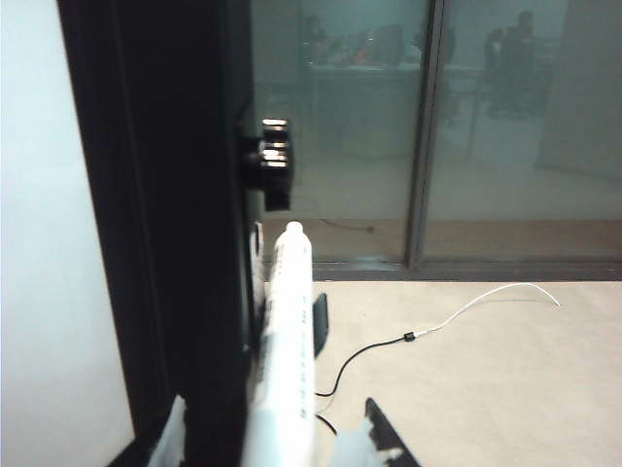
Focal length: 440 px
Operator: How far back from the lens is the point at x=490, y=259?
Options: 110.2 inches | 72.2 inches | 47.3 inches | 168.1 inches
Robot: 72.2 inches
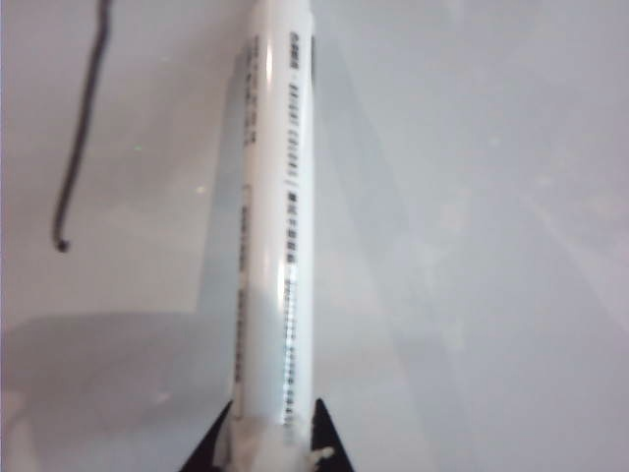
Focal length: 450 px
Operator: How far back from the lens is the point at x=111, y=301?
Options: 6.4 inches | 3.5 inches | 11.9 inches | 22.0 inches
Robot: 6.4 inches
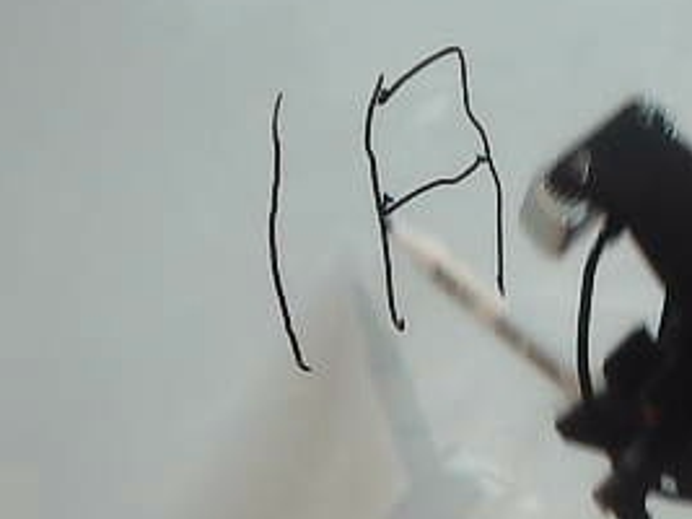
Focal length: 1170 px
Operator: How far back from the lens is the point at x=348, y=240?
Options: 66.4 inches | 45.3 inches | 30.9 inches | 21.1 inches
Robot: 21.1 inches
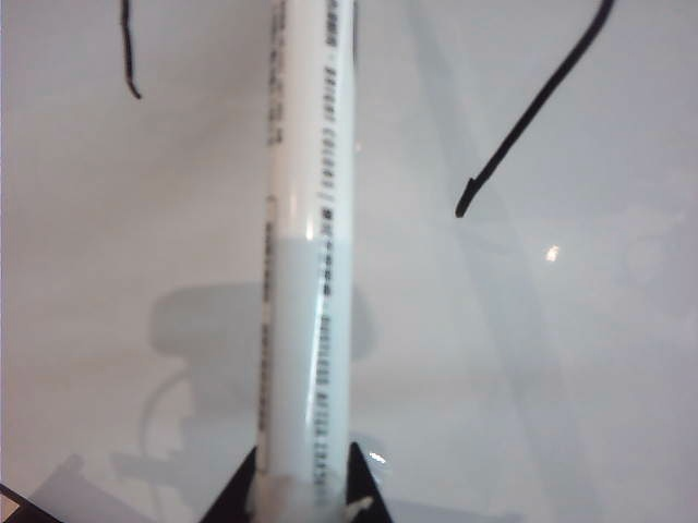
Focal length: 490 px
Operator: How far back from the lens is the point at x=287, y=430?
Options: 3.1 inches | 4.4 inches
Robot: 3.1 inches
